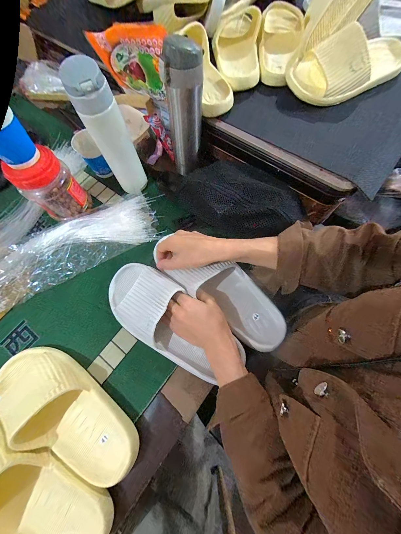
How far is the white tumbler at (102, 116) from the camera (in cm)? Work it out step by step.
Edges: (72, 55), (135, 194)
Real size: about 28.8 cm
Apparent size = sqrt((135 - 72)^2 + (194 - 55)^2) = 153 px
Focal length: about 200 px
Distance from the camera = focal length * real size / apparent size = 200 * 28.8 / 153 = 37.6 cm
